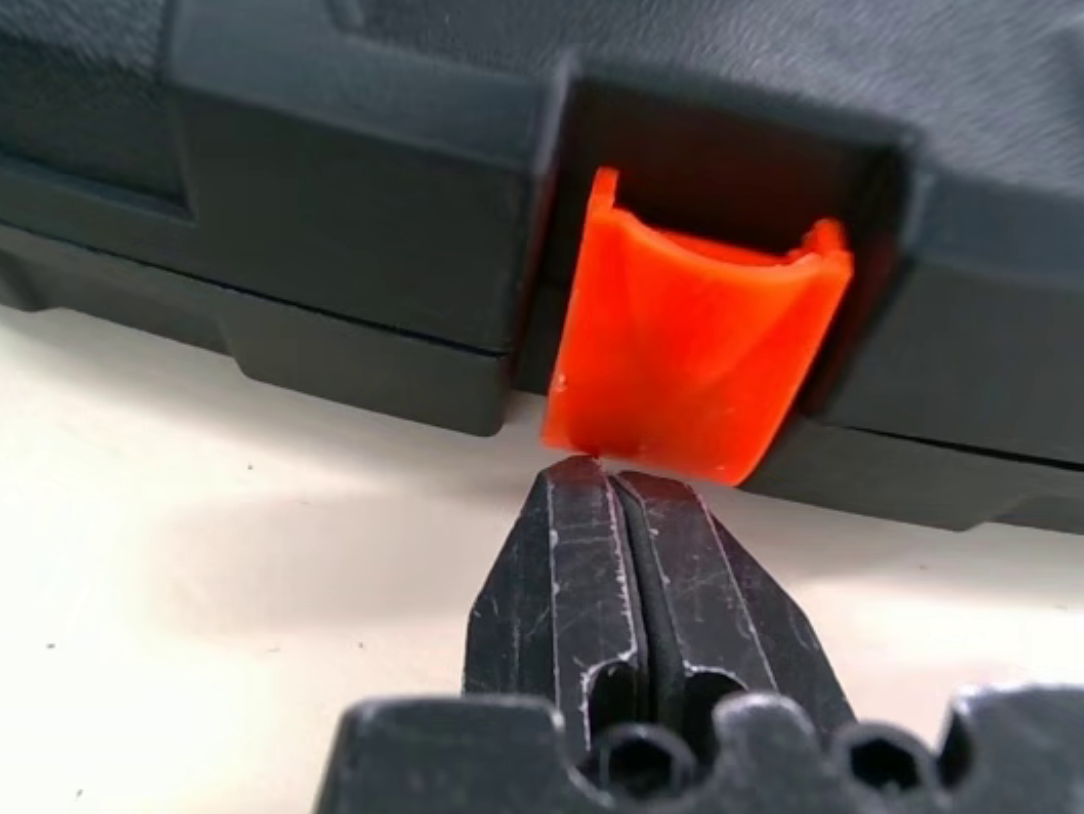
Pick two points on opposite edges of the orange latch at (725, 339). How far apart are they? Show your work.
Real size ≈ 2.5 cm
Endpoints: (571, 304), (811, 360)
Apparent size = √((811 − 571)² + (360 − 304)²) = 246 px
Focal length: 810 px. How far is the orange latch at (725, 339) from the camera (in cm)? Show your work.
Distance = focal length × real size ÷ apparent size = 810 × 2.5 ÷ 246 = 8.2 cm
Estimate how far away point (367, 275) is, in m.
0.09
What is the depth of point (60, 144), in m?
0.08
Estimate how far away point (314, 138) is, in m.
0.07
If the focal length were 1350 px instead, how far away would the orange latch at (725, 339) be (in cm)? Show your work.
Distance = focal length × real size ÷ apparent size = 1350 × 2.5 ÷ 246 = 13.7 cm
